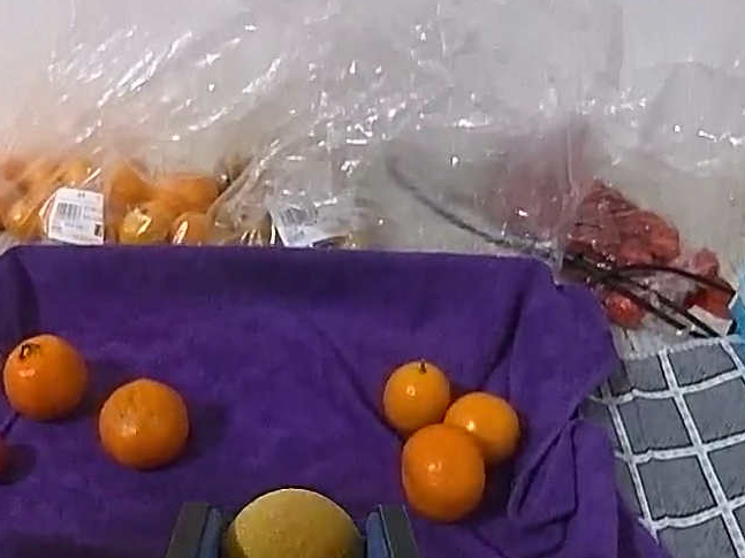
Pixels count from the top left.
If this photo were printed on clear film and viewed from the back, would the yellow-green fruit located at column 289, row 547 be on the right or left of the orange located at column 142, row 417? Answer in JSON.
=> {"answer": "left"}
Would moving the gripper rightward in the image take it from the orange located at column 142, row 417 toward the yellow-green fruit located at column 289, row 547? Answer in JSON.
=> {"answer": "yes"}
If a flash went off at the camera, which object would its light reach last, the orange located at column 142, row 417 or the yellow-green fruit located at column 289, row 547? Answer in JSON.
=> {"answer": "the orange"}
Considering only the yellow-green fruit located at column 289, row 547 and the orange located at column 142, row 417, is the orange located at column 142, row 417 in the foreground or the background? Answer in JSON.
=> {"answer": "the background"}
